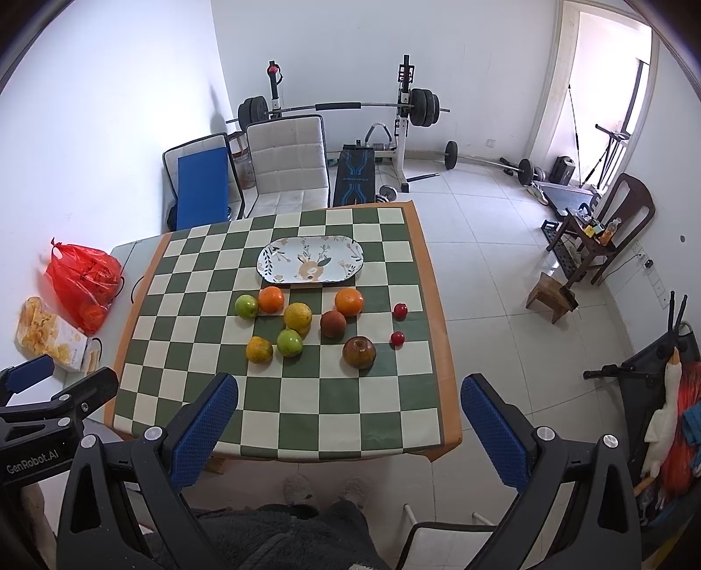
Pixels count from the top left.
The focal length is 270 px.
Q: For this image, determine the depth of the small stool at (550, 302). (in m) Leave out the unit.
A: 1.29
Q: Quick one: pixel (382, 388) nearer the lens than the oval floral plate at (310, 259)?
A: yes
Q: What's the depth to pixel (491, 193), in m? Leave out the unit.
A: 2.08
